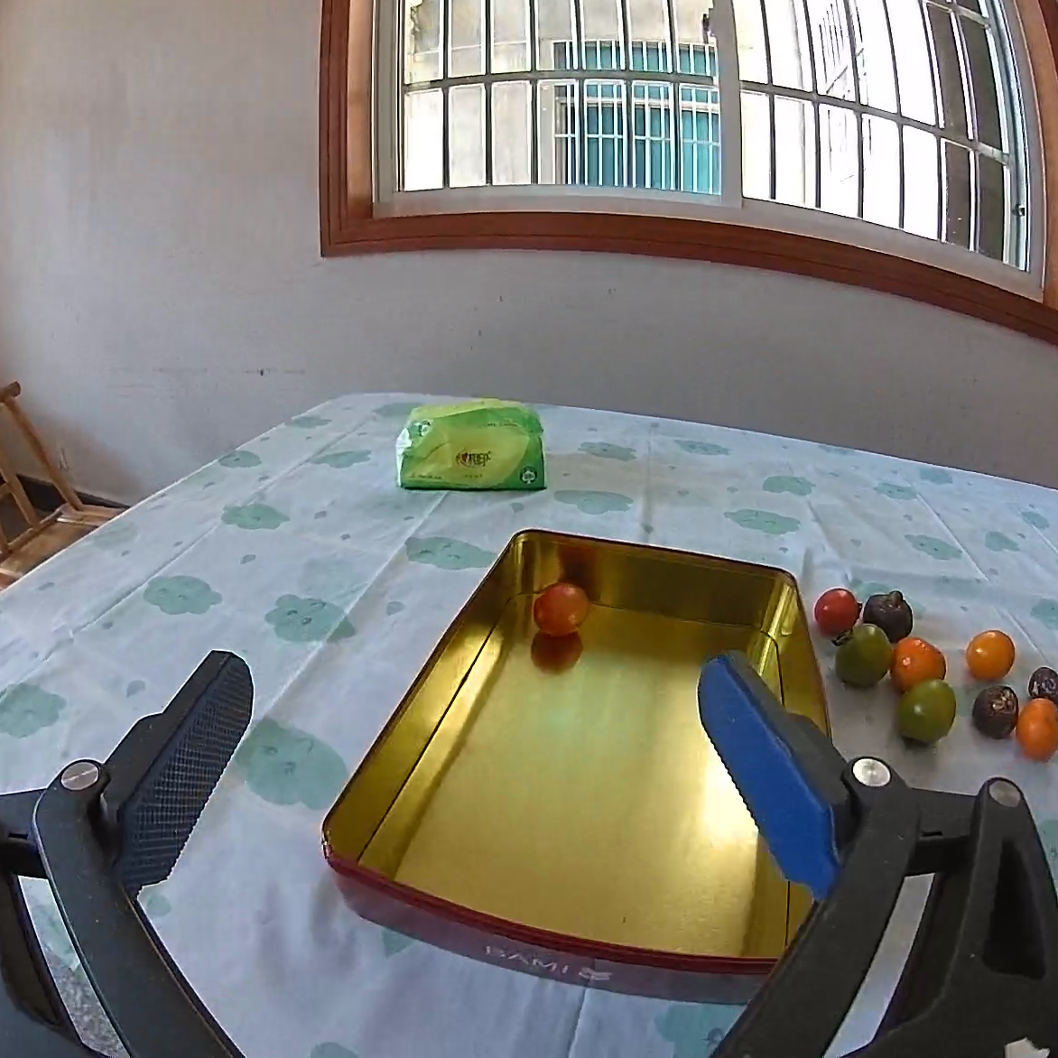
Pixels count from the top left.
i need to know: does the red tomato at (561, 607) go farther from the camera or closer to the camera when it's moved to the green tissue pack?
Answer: farther
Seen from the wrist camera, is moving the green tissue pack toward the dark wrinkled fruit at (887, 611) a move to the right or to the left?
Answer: right
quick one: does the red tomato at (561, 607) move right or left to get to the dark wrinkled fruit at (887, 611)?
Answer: right
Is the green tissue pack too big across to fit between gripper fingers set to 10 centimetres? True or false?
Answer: false
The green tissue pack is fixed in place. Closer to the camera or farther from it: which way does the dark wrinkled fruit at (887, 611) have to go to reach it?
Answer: farther
